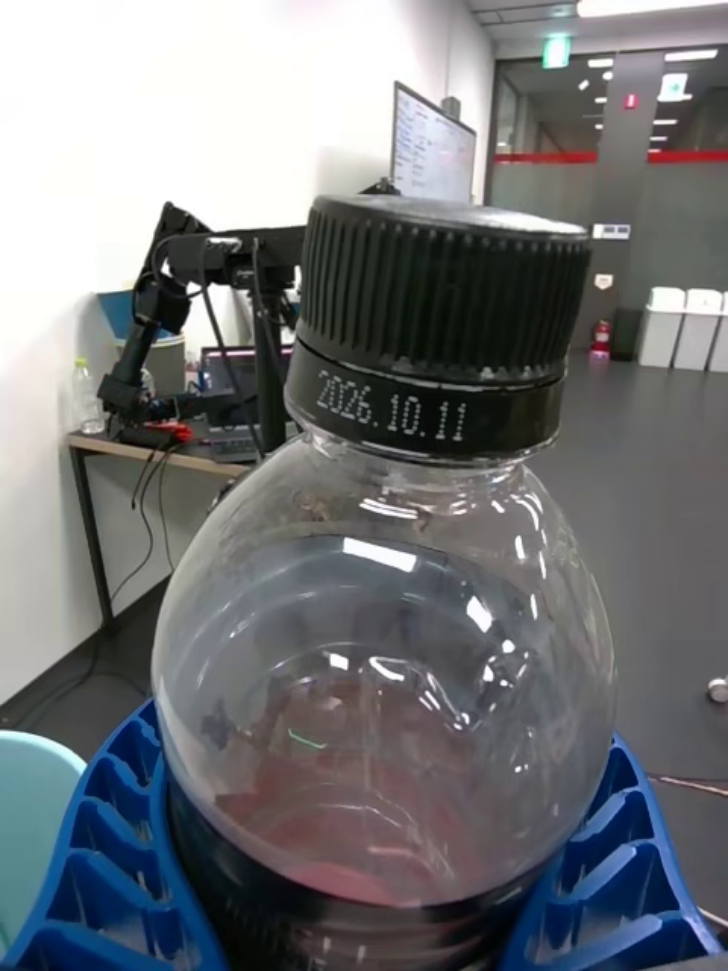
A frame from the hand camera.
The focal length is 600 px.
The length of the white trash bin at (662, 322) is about 724 millimeters.
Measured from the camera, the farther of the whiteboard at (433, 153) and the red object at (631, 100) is the red object.
